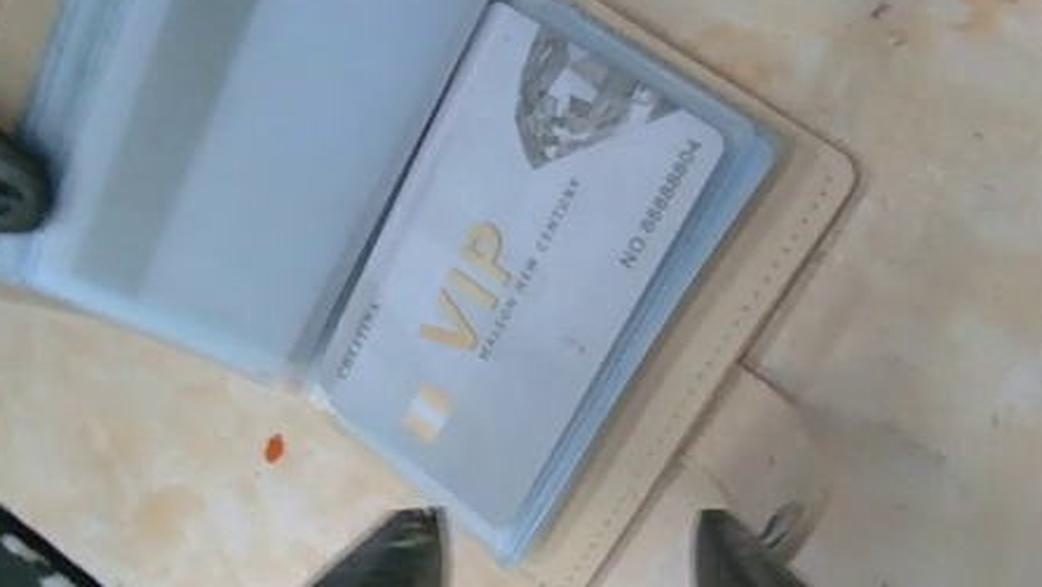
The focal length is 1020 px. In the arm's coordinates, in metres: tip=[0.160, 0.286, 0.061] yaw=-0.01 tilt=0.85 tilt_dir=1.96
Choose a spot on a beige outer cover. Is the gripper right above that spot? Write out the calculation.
Beige outer cover: pixel (752, 444)
Going straight down, the gripper lands at: (671, 470)
Offset right in the image: about 0.016 m
Offset up in the image: about 0.006 m
Image right, in the arm's axes = (cos(yaw), sin(yaw)) = (cos(-0.01), sin(-0.01)) = (1.000, -0.010)
Image up, in the arm's axes = (-sin(yaw), cos(yaw)) = (0.010, 1.000)
Move = offset right * image right + offset up * image up = 0.016 * (1.000, -0.010) + 0.006 * (0.010, 1.000) = (0.016, 0.006) m
Target = tip + move = (0.160, 0.286) + (0.016, 0.006) = (0.176, 0.292) m
Distance to move = sqrt(0.016^2 + 0.006^2) = 0.017 m
Lined up (within 0.02 m)? 0.017 < 0.02, so yes
